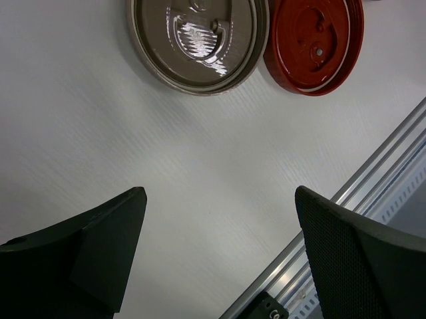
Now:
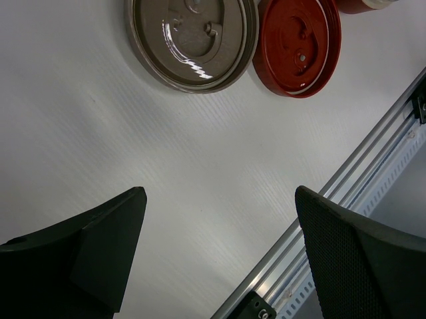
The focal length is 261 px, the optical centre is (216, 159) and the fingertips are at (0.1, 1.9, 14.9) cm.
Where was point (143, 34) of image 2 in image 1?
[145, 37]
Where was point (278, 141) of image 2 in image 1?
[292, 141]
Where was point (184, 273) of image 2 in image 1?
[193, 273]
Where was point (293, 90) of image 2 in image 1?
[309, 87]
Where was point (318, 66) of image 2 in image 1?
[337, 59]
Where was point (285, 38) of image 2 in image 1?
[300, 31]
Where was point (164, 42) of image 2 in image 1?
[168, 44]
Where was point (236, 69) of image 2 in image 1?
[245, 68]
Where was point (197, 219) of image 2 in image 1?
[206, 220]
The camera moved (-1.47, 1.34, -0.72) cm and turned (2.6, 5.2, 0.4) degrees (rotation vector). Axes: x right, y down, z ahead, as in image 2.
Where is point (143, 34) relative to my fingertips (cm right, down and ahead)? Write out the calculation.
Match in image 1: (145, 37)
Lens distortion: small
With the camera's turn undone = (145, 37) rotated by (-2.6, -5.2, -0.4) degrees = (120, 48)
Disparity in x = 120 - 143 = -23 px
Pixels from centre = 120 - 216 = -96 px
Depth = (focal length * move right - pixels from centre * move ahead) / disparity = (261 * (-1.47) - (-96) * (-0.72)) / (-23) = (-383.67 - 69.12) / (-23) = -452.79 / (-23) = 19.7 cm
Right of the camera ~ -5.6 cm
Down from the camera ~ -9.6 cm
Offset = (right, down, depth) - fingertips = (-5.6, -9.6, 19.7) - (0.1, 1.9, 14.9) = (-5.7, -11.5, 4.8) cm
Is that point where the fingertips would close? no
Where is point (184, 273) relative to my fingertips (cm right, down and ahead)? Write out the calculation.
Match in image 1: (193, 273)
Lens distortion: small
With the camera's turn undone = (193, 273) rotated by (-2.6, -5.2, -0.4) degrees = (169, 289)
Disparity in y = 289 - 273 = 16 px
Pixels from centre = 289 - 159 = 130 px
Depth = (focal length * move down - pixels from centre * move ahead) / disparity = (261 * 1.34 - 130 * (-0.72)) / 16 = (349.74 - (-93.6)) / 16 = 443.34 / 16 = 27.7 cm
Right of the camera = (x - centre x) * depth / focal length = (184 - 216) * 27.7 / 261 = -3.4 cm
Down from the camera = (y - centre y) * depth / focal length = (273 - 159) * 27.7 / 261 = 12.1 cm
Offset = (right, down, depth) - fingertips = (-3.4, 12.1, 27.7) - (0.1, 1.9, 14.9) = (-3.5, 10.2, 12.8) cm
Is that point where the fingertips would close? no
